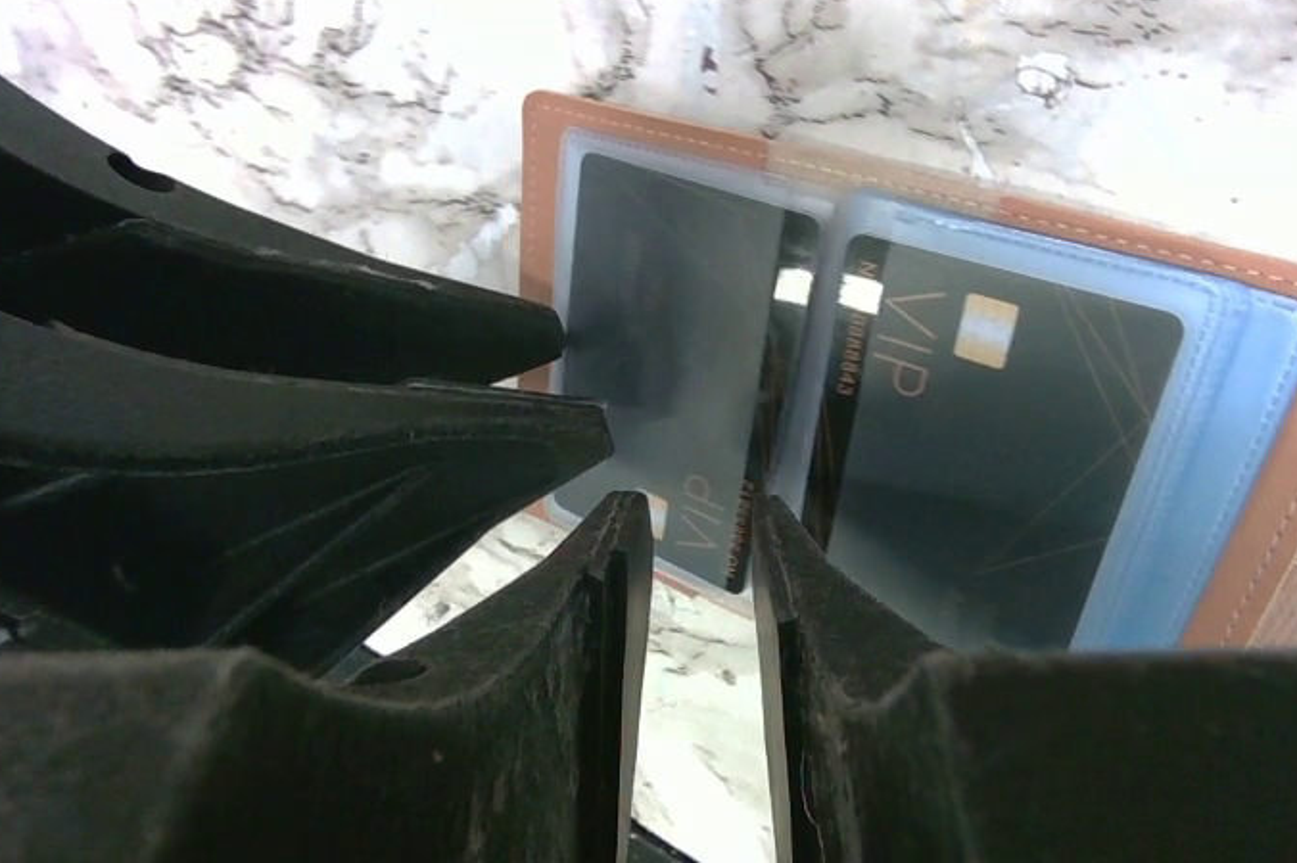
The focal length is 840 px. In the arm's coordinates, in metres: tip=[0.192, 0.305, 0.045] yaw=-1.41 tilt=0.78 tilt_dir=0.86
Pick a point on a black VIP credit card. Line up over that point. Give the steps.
Black VIP credit card: pixel (996, 374)
Where the gripper would land: (758, 475)
Error right in the image ~ 0.046 m
Error up in the image ~ 0.028 m
Image right, in the arm's axes = (cos(yaw), sin(yaw)) = (cos(-1.41), sin(-1.41)) = (0.160, -0.987)
Image up, in the arm's axes = (-sin(yaw), cos(yaw)) = (0.987, 0.160)
Move = error right * image right + error up * image up = 0.046 * (0.160, -0.987) + 0.028 * (0.987, 0.160) = (0.035, -0.041) m
Target = tip + move = (0.192, 0.305) + (0.035, -0.041) = (0.227, 0.264) m
Length of the move = sqrt(0.035**2 + (-0.041)**2) = 0.054 m
Lined up before the move (within 0.02 m)? 0.054 >= 0.02, so no
